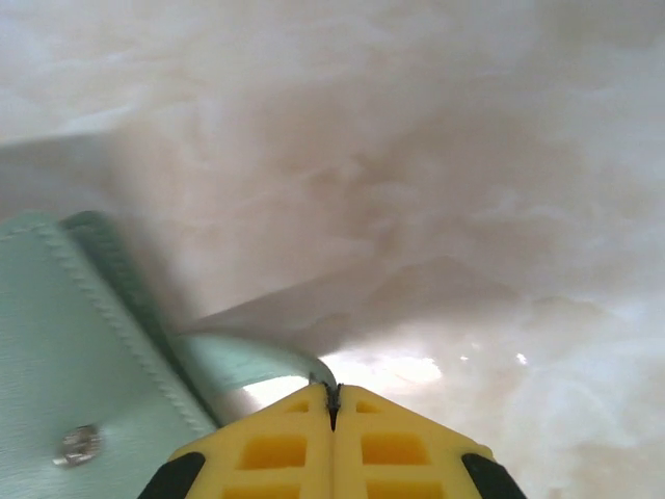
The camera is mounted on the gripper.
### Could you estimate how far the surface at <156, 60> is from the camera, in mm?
103mm.

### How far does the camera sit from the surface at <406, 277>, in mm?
113mm.

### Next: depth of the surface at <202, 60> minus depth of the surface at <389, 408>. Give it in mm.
24mm.

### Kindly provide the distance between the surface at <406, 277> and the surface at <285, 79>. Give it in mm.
61mm.

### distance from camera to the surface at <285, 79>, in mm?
102mm.

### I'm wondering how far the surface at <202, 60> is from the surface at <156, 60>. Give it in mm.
12mm.

